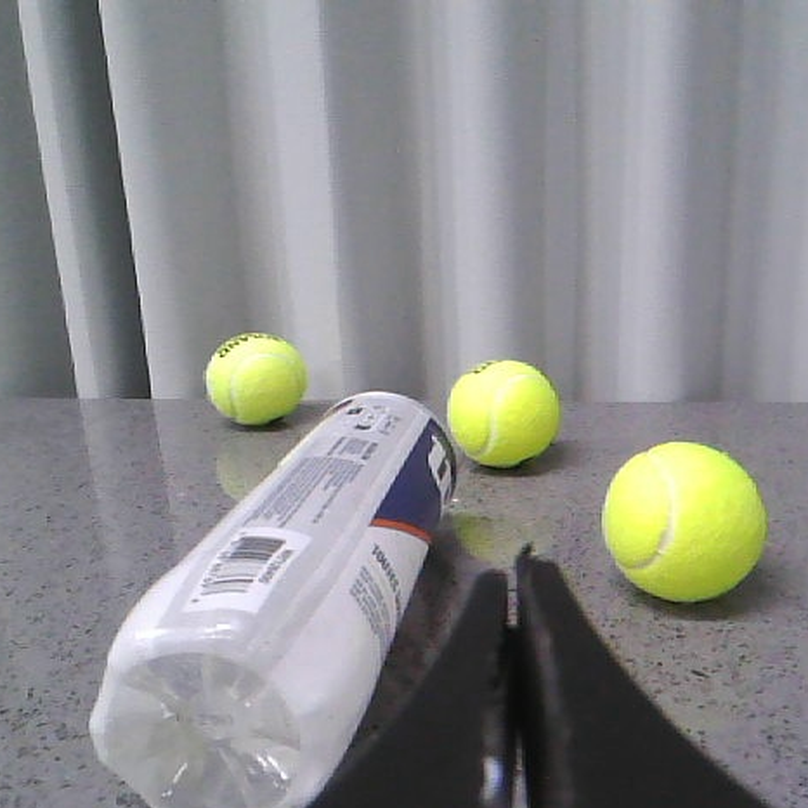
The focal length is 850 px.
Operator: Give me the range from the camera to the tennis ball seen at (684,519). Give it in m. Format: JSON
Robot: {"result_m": 0.332}
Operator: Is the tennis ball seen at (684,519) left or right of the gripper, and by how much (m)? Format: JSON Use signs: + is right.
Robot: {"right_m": 0.066}
